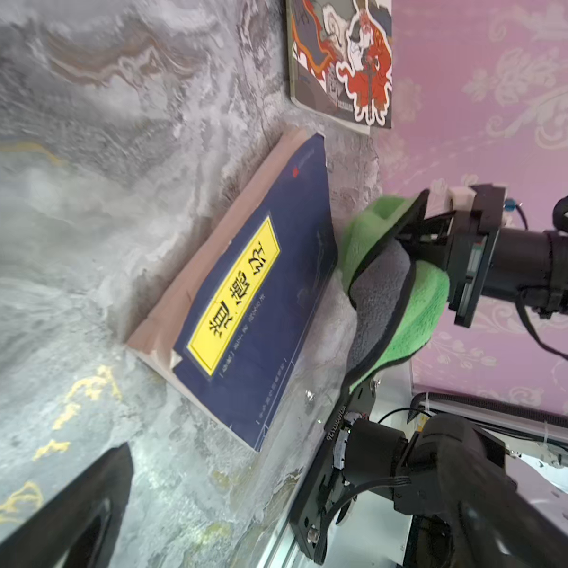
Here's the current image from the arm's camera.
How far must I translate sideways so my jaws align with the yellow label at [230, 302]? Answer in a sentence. Seen from the wrist camera, the yellow label at [230, 302] is offset from the fingertips by 1.3 in to the left.
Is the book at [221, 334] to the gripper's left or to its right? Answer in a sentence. To bring the tool in line with the book at [221, 334], nudge it left.
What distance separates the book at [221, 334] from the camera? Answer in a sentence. Along the camera's viewing axis, the book at [221, 334] is 7.4 in out.
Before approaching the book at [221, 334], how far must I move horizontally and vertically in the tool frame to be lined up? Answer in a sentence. To line the gripper up with the book at [221, 334] in its own frame, it should move 1.5 in to the left and 0.9 in down.
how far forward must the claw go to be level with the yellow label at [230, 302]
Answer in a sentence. Counting only the direction the gripper points, the yellow label at [230, 302] is ahead of the jaw tips by 4.1 in.
